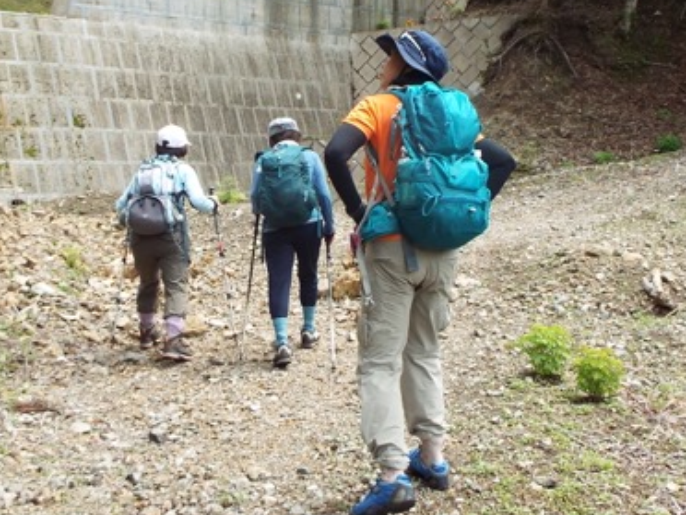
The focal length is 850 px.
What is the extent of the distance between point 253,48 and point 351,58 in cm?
218

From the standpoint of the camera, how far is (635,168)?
1187cm

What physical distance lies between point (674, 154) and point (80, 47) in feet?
30.2

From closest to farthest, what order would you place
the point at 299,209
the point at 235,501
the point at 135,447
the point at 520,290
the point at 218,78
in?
the point at 235,501 < the point at 135,447 < the point at 299,209 < the point at 520,290 < the point at 218,78

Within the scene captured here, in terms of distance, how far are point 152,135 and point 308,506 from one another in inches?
407

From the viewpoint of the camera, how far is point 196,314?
6.99 meters

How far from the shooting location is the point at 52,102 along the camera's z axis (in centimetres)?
1203

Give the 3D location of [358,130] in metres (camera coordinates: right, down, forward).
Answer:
(0.06, -0.47, 3.08)

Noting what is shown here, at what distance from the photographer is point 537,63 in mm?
15335

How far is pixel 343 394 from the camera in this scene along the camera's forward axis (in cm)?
511

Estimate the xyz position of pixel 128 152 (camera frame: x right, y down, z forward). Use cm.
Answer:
(-324, -160, 1271)

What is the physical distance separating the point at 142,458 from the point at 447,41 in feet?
44.6

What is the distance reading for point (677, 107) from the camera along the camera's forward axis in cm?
1453

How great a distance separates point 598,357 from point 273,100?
1137 cm

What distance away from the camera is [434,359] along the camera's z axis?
3411 millimetres

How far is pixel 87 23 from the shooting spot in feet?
42.1

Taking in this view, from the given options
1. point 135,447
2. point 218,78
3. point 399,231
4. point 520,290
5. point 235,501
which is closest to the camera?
point 399,231

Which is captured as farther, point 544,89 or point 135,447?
point 544,89

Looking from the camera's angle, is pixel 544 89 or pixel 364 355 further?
pixel 544 89

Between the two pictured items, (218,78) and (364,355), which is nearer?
(364,355)

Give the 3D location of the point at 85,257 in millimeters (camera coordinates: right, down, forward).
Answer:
(-2401, -11, 7925)

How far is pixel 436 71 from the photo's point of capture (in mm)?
3225

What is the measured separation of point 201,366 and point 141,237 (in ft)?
3.16
